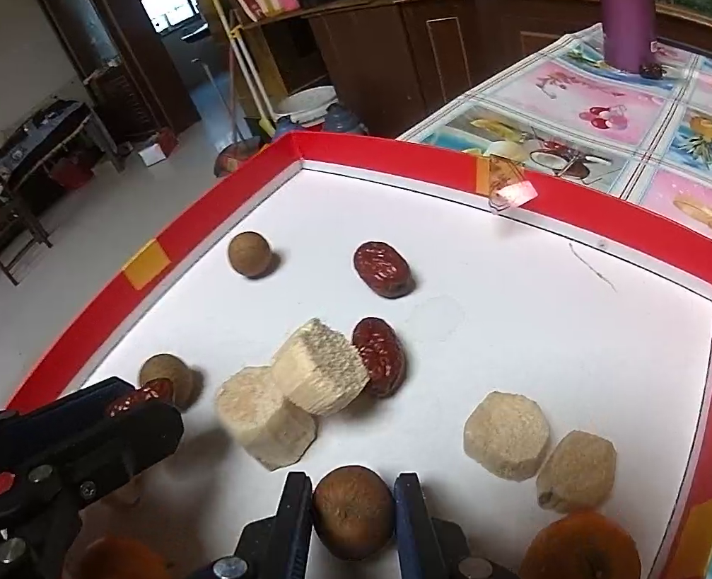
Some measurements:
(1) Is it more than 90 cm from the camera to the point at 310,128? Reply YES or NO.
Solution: YES
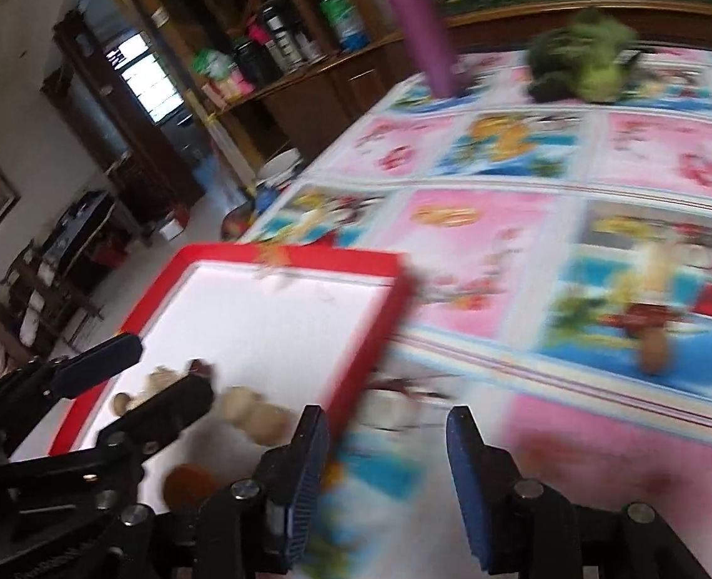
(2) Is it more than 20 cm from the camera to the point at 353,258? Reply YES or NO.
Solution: YES
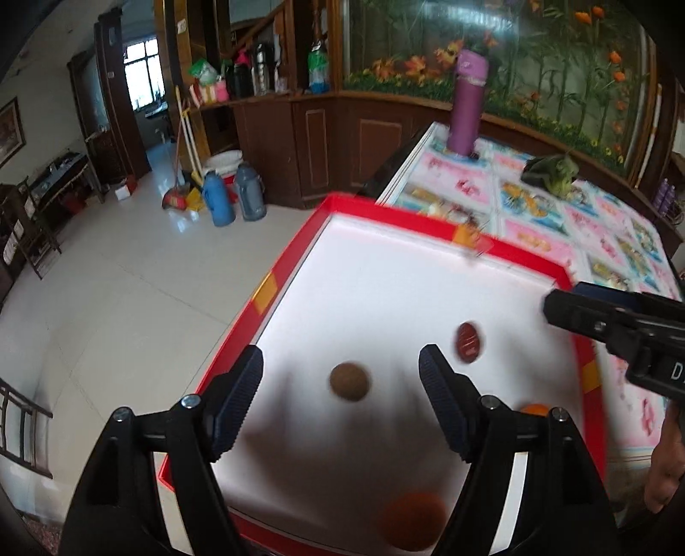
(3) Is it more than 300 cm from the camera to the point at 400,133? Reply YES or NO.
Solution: NO
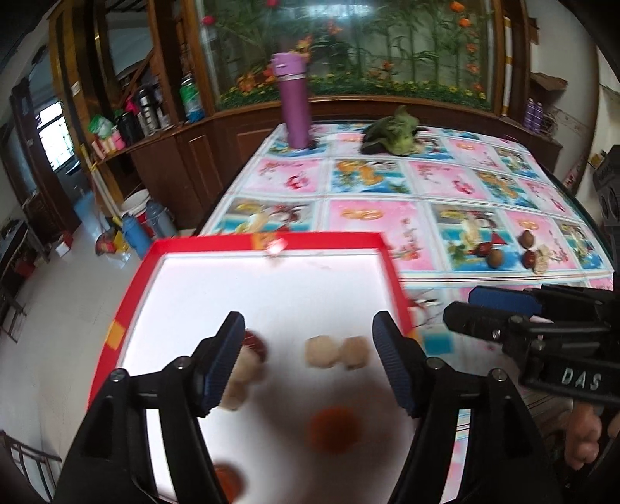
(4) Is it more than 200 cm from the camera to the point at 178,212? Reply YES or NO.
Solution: NO
